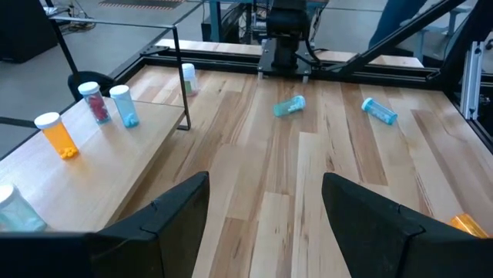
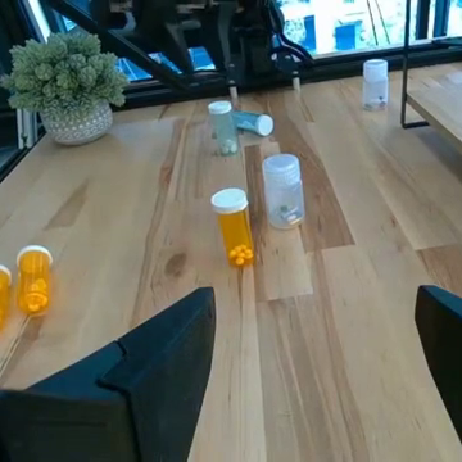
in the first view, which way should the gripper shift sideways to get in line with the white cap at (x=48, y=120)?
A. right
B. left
B
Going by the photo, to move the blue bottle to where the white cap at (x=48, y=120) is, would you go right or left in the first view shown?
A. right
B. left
B
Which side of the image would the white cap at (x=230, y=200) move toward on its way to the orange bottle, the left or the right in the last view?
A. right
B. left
B
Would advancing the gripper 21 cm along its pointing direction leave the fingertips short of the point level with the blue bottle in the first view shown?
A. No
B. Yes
B
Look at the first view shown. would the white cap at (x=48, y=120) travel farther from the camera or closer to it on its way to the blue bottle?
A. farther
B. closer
A
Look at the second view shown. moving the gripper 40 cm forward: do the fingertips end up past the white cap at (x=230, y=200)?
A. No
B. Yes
B
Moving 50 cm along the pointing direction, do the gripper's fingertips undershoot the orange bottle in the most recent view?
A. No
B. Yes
A
